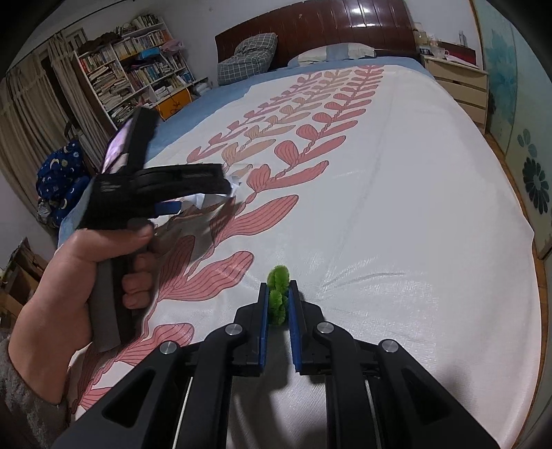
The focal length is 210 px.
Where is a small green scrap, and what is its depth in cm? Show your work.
Location: (278, 278)
Endpoints: (278, 265), (278, 325)
Size in the image = 325 − 265 = 60 px
True size ≈ 3.3 cm
Distance = focal length × true size / size in the image = 210 × 3.3 / 60 = 11.6 cm
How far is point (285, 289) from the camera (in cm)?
11.0
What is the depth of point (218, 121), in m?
0.557
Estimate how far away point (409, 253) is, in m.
0.107
